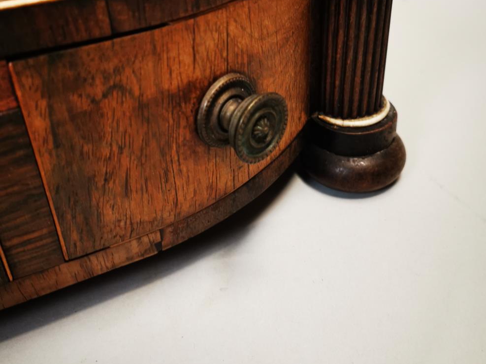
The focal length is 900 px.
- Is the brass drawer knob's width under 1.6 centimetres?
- No
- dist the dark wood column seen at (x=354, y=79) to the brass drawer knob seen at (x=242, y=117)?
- I'd say 9.4 centimetres.
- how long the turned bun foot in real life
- It's about 4.9 centimetres long.
